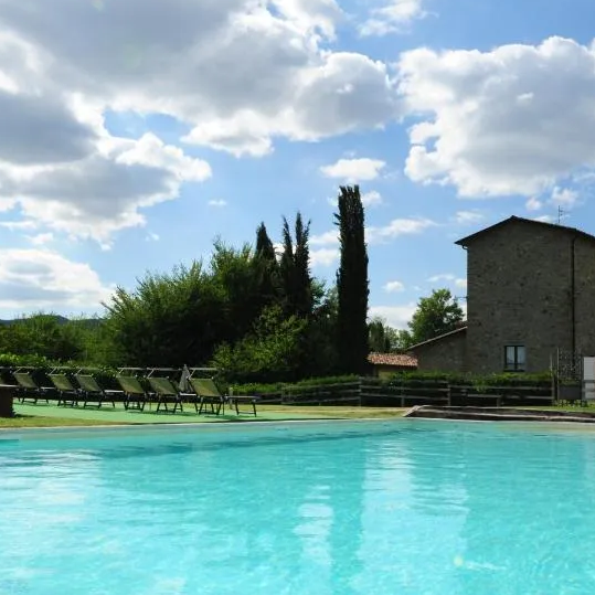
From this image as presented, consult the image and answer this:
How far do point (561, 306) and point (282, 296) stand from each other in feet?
41.8

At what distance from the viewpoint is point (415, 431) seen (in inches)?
796

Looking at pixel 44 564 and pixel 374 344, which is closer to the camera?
pixel 44 564

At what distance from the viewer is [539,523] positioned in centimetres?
814

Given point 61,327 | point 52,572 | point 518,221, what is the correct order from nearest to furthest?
point 52,572
point 518,221
point 61,327

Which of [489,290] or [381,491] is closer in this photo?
[381,491]

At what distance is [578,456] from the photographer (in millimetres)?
14526

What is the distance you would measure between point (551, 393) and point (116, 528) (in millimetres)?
21650

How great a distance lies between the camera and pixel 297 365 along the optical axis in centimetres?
3519

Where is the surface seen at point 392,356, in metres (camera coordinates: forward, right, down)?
(62.73, 7.30, 4.50)

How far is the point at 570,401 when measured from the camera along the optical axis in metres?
26.0

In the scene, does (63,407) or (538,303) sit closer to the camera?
(63,407)

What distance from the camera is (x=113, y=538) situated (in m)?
7.11

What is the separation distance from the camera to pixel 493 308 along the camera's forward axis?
3636 cm

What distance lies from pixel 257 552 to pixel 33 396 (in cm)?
2204

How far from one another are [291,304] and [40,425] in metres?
23.9

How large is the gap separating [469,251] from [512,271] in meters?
2.30

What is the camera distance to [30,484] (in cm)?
1003

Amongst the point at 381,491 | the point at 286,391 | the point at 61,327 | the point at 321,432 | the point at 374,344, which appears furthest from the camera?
the point at 374,344

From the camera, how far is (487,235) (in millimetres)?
36888

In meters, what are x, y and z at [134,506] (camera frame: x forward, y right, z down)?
(8.75, -1.76, 2.24)

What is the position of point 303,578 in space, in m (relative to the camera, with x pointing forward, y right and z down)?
(6.03, 0.04, 2.08)

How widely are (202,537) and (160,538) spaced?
37 cm
